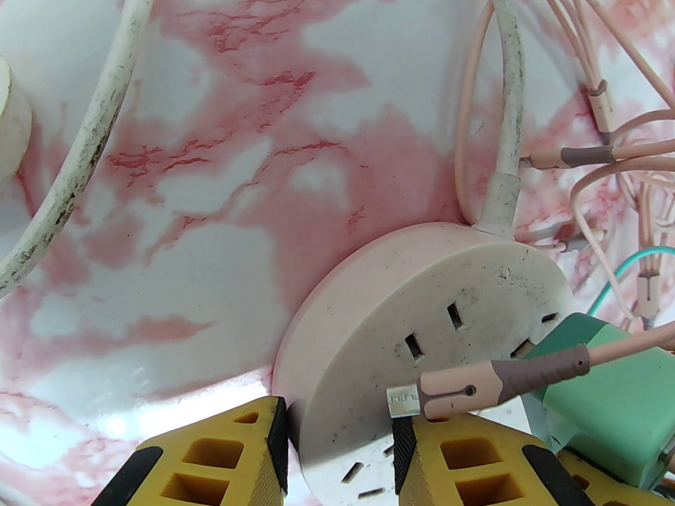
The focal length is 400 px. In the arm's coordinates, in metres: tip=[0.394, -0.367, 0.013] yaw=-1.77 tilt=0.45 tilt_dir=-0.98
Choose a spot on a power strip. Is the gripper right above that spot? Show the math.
Power strip: at (431, 297)
Spot straight below the gripper: (317, 398)
Error right in the picture ~ 0.024 m
Error up in the picture ~ 0.028 m
Picture right, in the arm's axes = (cos(yaw), sin(yaw)) = (cos(-1.77), sin(-1.77)) = (-0.198, -0.980)
Picture up, in the arm's axes = (-sin(yaw), cos(yaw)) = (0.980, -0.198)
Move = error right * picture right + error up * picture up = 0.024 * (-0.198, -0.980) + 0.028 * (0.980, -0.198) = (0.023, -0.029) m
New position = tip + move = (0.394, -0.367) + (0.023, -0.029) = (0.417, -0.396) m
Distance to move = sqrt(0.023**2 + (-0.029)**2) = 0.037 m
Lined up (within 0.02 m)? 0.037 >= 0.02, so no
